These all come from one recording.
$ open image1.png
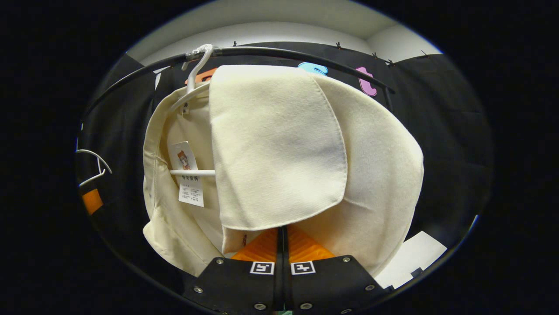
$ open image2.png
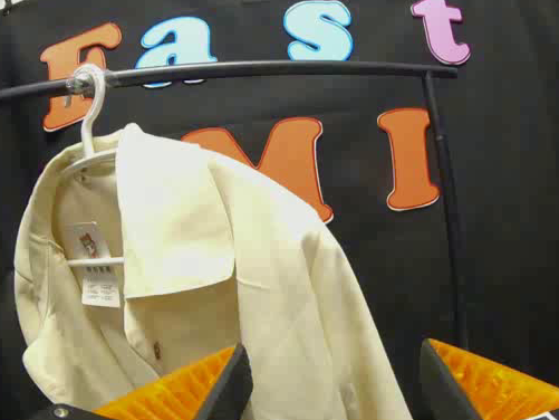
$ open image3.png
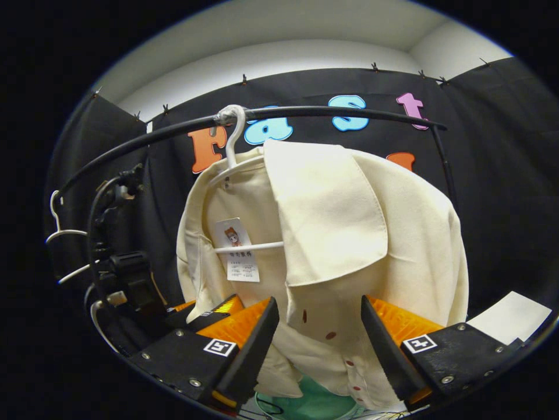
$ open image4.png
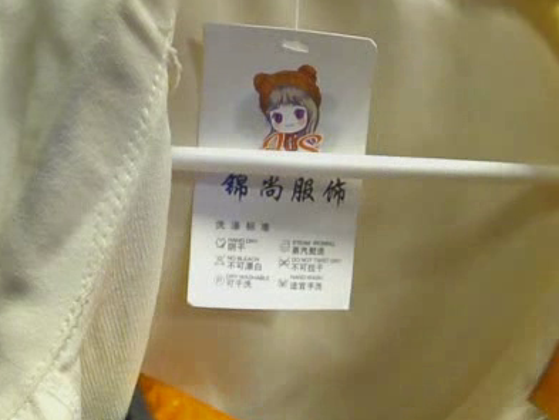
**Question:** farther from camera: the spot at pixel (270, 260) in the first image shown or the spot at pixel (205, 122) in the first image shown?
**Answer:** The spot at pixel (205, 122) in the first image shown

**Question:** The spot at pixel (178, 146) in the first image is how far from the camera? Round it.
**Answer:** Roughly 0.13 m

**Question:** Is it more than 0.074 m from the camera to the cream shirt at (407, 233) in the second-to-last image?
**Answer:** Yes

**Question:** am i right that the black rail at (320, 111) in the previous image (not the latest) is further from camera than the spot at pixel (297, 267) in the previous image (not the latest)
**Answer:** Yes

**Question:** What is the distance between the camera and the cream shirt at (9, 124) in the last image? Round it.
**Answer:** Roughly 0.09 m

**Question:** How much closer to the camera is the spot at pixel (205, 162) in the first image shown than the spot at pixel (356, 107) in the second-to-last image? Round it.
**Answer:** 0.63 m

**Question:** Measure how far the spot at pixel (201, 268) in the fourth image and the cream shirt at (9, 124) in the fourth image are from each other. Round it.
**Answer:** Roughly 0.07 m

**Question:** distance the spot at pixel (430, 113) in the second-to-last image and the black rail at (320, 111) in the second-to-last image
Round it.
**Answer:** Roughly 1.03 m

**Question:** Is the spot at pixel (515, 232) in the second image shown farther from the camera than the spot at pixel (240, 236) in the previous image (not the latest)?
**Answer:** Yes

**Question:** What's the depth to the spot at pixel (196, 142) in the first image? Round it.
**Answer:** Roughly 0.14 m

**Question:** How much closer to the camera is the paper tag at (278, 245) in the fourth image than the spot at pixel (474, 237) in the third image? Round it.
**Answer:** 0.51 m

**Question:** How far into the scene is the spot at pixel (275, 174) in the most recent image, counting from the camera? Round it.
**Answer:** Roughly 0.14 m

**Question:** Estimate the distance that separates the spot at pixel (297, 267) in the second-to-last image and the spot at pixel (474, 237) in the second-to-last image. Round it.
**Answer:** Roughly 1.29 m

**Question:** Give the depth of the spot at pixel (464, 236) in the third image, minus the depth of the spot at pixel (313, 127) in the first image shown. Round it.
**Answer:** 0.60 m

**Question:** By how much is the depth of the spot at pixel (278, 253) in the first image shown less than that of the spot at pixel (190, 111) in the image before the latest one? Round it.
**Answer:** 0.85 m

